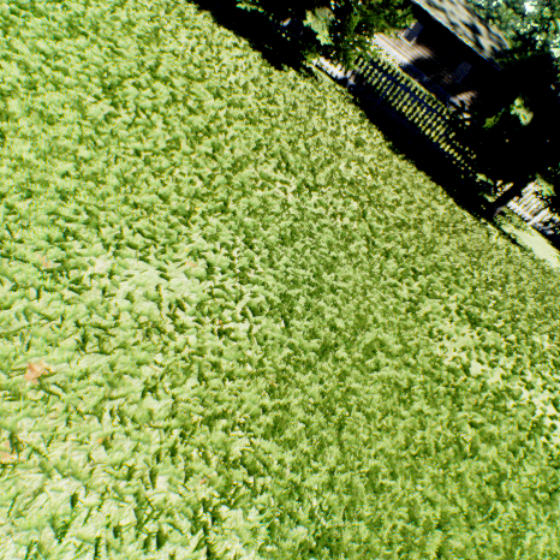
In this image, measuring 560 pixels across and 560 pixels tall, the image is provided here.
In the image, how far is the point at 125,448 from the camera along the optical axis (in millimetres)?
2256

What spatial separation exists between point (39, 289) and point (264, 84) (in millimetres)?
7099

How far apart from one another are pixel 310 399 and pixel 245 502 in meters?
0.92

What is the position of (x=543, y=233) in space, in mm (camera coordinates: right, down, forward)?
(10329, -1817, 14294)

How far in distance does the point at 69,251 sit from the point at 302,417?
209 centimetres

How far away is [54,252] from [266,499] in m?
2.15

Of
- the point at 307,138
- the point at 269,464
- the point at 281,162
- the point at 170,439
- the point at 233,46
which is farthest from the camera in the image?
the point at 233,46

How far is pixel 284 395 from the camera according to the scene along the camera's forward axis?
299 centimetres

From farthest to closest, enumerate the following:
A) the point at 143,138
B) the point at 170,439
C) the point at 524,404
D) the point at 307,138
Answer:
1. the point at 307,138
2. the point at 524,404
3. the point at 143,138
4. the point at 170,439

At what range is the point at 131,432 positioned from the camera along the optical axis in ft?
7.50

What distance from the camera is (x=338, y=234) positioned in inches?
205

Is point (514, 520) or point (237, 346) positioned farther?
point (514, 520)

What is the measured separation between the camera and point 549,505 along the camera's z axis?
374 cm

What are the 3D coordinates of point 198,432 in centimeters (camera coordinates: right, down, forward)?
(-50, 94, 248)

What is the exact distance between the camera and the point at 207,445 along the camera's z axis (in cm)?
245

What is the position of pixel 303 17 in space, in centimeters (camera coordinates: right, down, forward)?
(59, -639, 906)

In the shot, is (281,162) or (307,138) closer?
(281,162)

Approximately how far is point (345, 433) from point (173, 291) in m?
1.75

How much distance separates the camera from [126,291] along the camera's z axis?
2941 millimetres

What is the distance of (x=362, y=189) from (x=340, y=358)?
13.8 feet

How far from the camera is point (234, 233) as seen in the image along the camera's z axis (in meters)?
4.12

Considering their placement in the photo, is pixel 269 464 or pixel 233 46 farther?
pixel 233 46

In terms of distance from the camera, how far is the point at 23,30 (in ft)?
14.4
